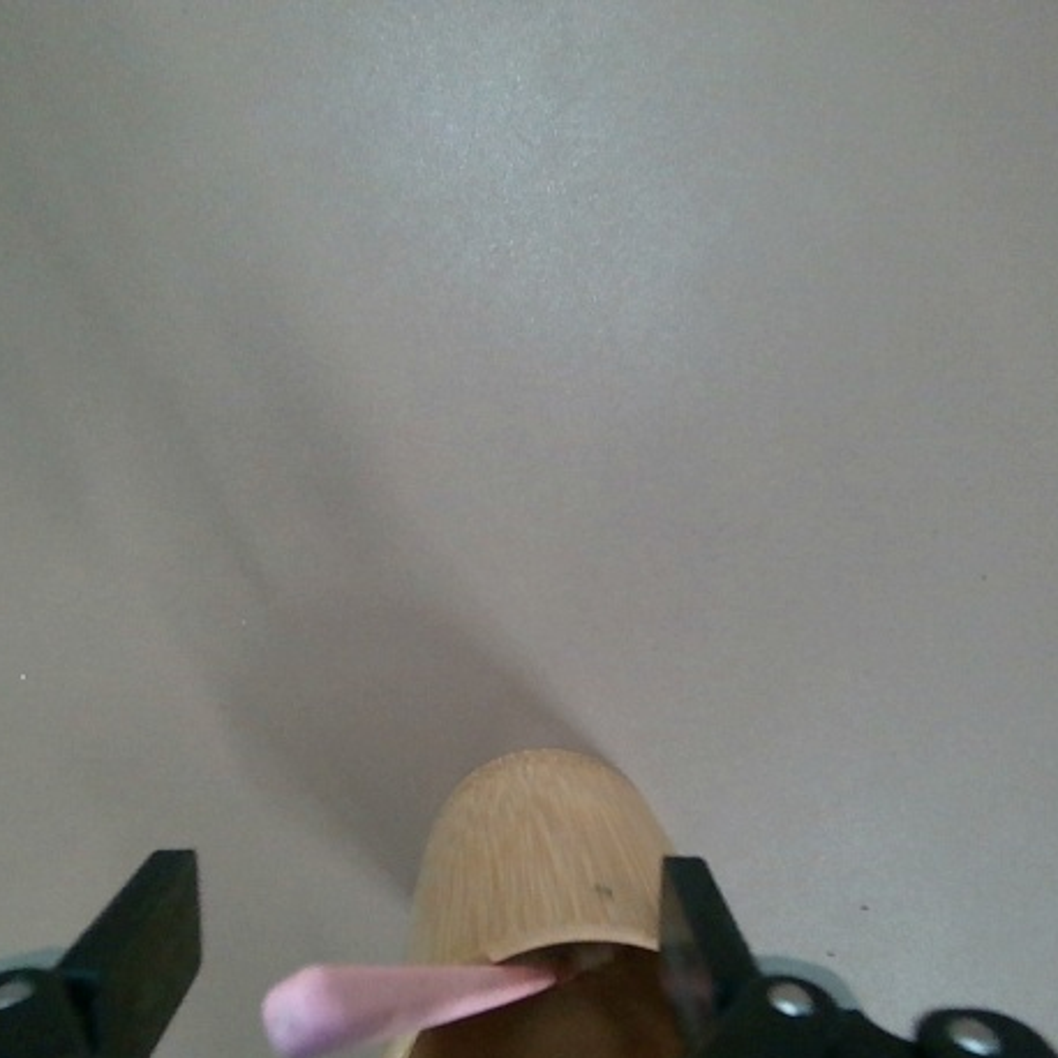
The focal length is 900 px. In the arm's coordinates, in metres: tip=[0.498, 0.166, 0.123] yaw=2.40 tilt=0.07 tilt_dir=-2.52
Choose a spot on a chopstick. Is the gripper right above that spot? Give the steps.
Chopstick: pixel (407, 1001)
Spot straight below the gripper: (436, 883)
Error right in the picture ≈ -0.002 m
Error up in the picture ≈ 0.004 m
Picture right, in the arm's axes = (cos(yaw), sin(yaw)) = (cos(2.40), sin(2.40)) = (-0.737, 0.675)
Picture up, in the arm's axes = (-sin(yaw), cos(yaw)) = (-0.675, -0.737)
Move = error right × picture right + error up × picture up = -0.002 × (-0.737, 0.675) + 0.004 × (-0.675, -0.737) = (-0.001, -0.004) m
New position = tip + move = (0.498, 0.166) + (-0.001, -0.004) = (0.497, 0.162) m
Length of the move = √((-0.001)² + (-0.004)²) = 0.004 m
Lined up (within 0.02 m)? 0.004 < 0.02, so yes
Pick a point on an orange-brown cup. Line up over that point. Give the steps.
Orange-brown cup: pixel (537, 853)
Spot straight below the gripper: (436, 883)
Error right in the picture ≈ 0.021 m
Error up in the picture ≈ -0.010 m (as if seen from straight overhead; perspective puts the point's pixel above the landing spot)
Picture right, in the arm's axes = (cos(yaw), sin(yaw)) = (cos(2.40), sin(2.40)) = (-0.737, 0.675)
Picture up, in the arm's axes = (-sin(yaw), cos(yaw)) = (-0.675, -0.737)
Move = error right × picture right + error up × picture up = 0.021 × (-0.737, 0.675) + (-0.010) × (-0.675, -0.737) = (-0.009, 0.022) m
New position = tip + move = (0.498, 0.166) + (-0.009, 0.022) = (0.489, 0.188) m
Length of the move = √((-0.009)² + 0.022²) = 0.024 m
Already lined up (within 0.02 m)? 0.024 ≥ 0.02, so no
